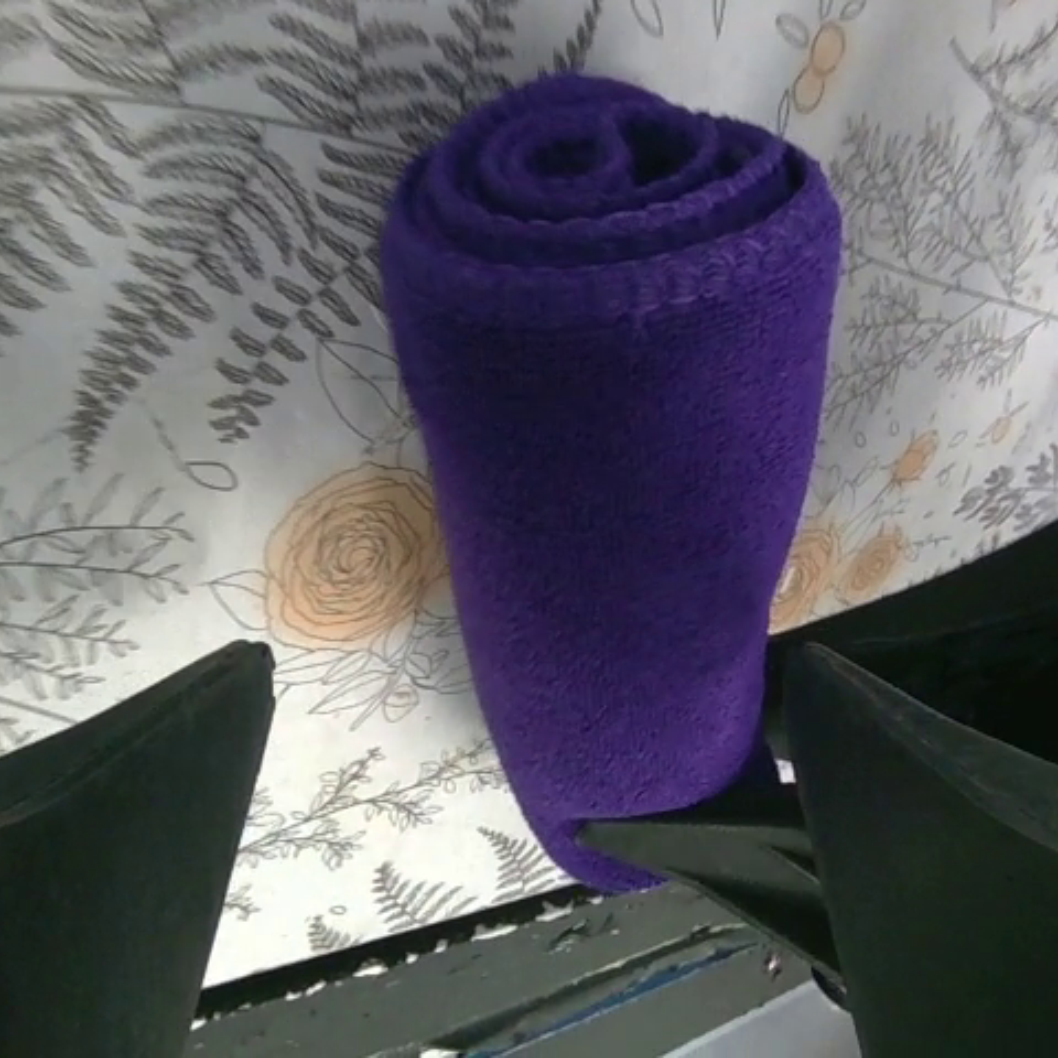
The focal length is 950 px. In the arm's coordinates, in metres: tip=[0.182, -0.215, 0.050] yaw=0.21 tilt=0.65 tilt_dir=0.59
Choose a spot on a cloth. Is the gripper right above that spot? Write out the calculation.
Cloth: at (14, 452)
Going straight down, the gripper lands at: (491, 628)
Error right in the picture ≈ -0.056 m
Error up in the picture ≈ 0.034 m
Picture right, in the arm's axes = (cos(yaw), sin(yaw)) = (cos(0.21), sin(0.21)) = (0.978, 0.208)
Picture up, in the arm's axes = (-sin(yaw), cos(yaw)) = (-0.208, 0.978)
Move = error right × picture right + error up × picture up = -0.056 × (0.978, 0.208) + 0.034 × (-0.208, 0.978) = (-0.062, 0.022) m
New position = tip + move = (0.182, -0.215) + (-0.062, 0.022) = (0.120, -0.193) m
Length of the move = √((-0.062)² + 0.022²) = 0.066 m
Lined up (within 0.02 m)? 0.066 ≥ 0.02, so no
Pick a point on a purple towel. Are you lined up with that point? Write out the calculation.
Purple towel: at (611, 247)
Going straight down, the gripper lands at: (491, 628)
Error right in the picture ≈ 0.009 m
Error up in the picture ≈ 0.066 m
Picture right, in the arm's axes = (cos(yaw), sin(yaw)) = (cos(0.21), sin(0.21)) = (0.978, 0.208)
Picture up, in the arm's axes = (-sin(yaw), cos(yaw)) = (-0.208, 0.978)
Move = error right × picture right + error up × picture up = 0.009 × (0.978, 0.208) + 0.066 × (-0.208, 0.978) = (-0.005, 0.066) m
New position = tip + move = (0.182, -0.215) + (-0.005, 0.066) = (0.177, -0.149) m
Length of the move = √((-0.005)² + 0.066²) = 0.066 m
Lined up (within 0.02 m)? 0.066 ≥ 0.02, so no
